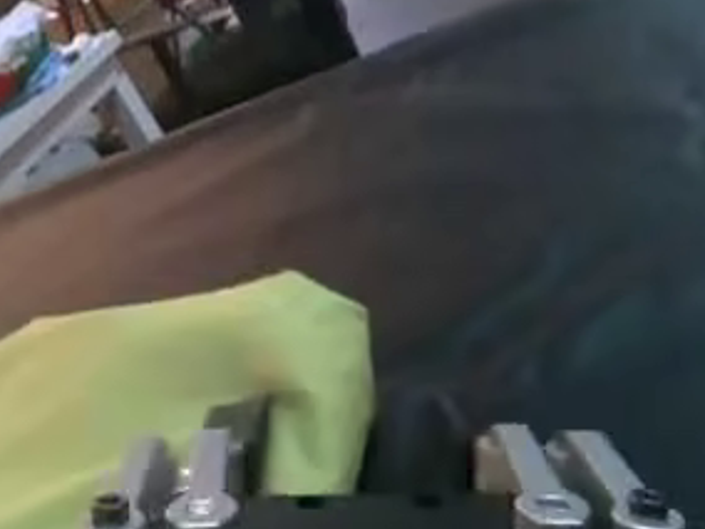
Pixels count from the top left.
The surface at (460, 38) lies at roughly 45.4 centimetres from the camera.
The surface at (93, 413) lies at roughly 27.8 centimetres from the camera.
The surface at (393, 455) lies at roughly 25.3 centimetres from the camera.
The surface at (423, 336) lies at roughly 26.7 centimetres from the camera.
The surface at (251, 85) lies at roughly 185.9 centimetres from the camera.
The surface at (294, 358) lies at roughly 25.2 centimetres from the camera.
